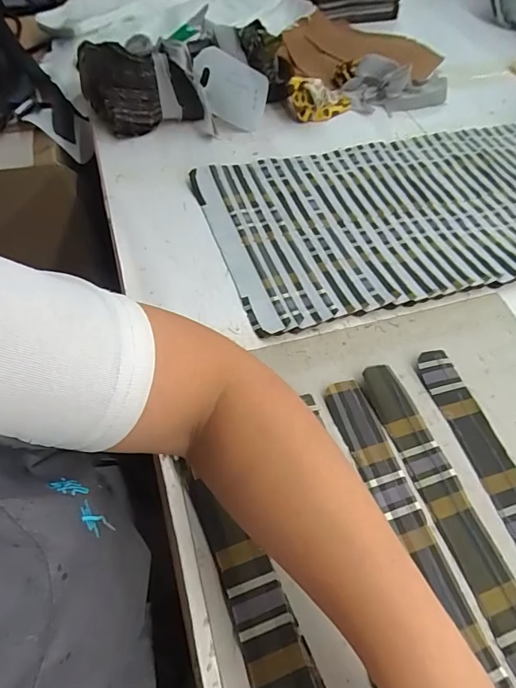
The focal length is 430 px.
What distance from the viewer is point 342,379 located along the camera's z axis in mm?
394

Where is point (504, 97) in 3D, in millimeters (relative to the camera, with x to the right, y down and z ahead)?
(359, -360, 625)

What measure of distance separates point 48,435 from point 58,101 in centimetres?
59.7

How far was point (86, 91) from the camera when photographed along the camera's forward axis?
0.55 m

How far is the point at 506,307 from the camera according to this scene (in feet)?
1.45

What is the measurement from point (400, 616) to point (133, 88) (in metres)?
0.61

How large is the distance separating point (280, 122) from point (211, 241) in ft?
0.80

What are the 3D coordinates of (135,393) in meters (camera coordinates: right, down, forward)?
(-0.058, 0.024, 0.203)

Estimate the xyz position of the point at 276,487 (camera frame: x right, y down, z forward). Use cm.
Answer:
(0.9, 7.4, 22.1)

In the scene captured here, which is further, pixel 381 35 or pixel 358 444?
pixel 381 35

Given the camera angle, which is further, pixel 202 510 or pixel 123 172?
pixel 123 172

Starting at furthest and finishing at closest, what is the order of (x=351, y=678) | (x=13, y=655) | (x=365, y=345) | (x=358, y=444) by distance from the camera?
(x=365, y=345) → (x=358, y=444) → (x=351, y=678) → (x=13, y=655)

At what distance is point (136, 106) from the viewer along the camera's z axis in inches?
21.83

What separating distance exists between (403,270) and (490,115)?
1.154 feet

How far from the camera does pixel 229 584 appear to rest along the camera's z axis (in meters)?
0.30

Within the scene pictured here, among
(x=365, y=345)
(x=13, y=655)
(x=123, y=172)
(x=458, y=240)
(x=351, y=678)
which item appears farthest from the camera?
(x=123, y=172)

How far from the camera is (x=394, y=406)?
380 mm

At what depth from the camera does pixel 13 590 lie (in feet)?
0.47

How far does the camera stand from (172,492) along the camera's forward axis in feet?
1.09

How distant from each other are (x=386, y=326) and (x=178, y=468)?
9.54 inches

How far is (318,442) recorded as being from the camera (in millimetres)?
233

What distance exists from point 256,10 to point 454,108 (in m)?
0.32

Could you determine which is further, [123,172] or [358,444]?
[123,172]
